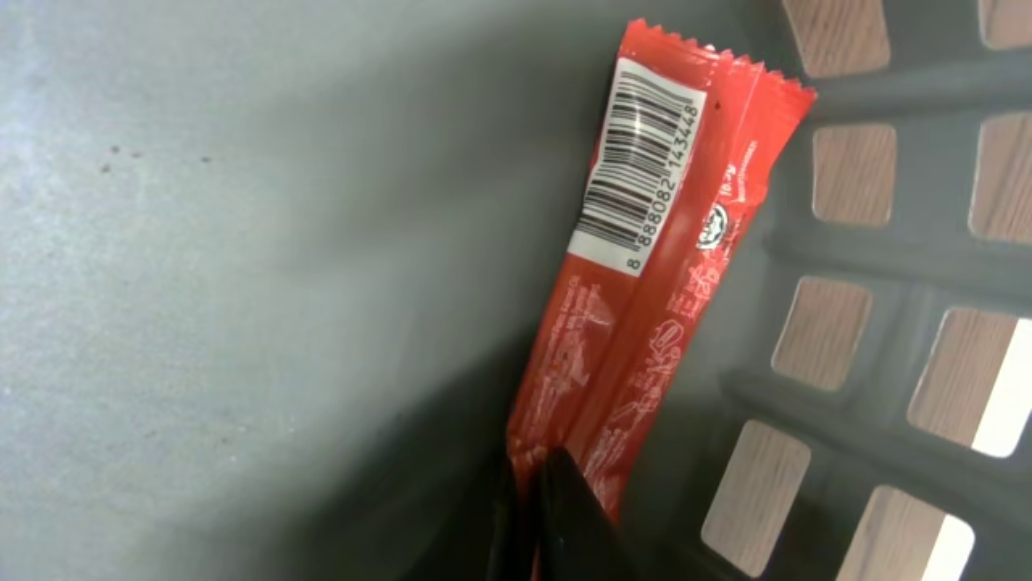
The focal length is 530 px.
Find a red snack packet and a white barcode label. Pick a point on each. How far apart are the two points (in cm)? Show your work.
Red snack packet: at (682, 86), depth ≈ 8.6 cm
White barcode label: at (653, 113), depth ≈ 8.7 cm
Gap across the image ≈ 0.6 cm
Depth gap = 8.7 − 8.6 = 0.1 cm
Total distance = √(gap across the image² + depth gap²) = √(0.6² + 0.1²) = 0.6 cm
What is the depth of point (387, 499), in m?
0.09
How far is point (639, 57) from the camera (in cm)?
8.6
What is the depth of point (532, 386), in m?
0.09
